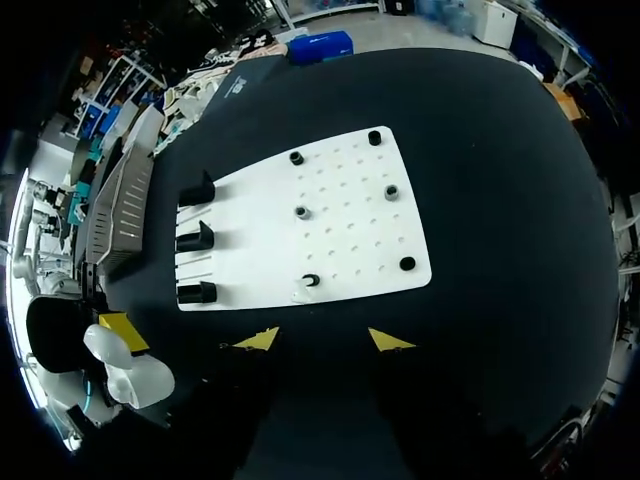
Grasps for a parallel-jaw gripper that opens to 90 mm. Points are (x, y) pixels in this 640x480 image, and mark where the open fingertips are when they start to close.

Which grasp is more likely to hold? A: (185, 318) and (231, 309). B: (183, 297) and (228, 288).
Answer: B

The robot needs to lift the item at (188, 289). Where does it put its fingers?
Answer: [[201, 275], [205, 311]]

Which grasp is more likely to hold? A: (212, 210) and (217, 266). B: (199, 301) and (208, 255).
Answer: A

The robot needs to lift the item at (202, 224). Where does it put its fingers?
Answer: [[197, 228], [199, 260]]

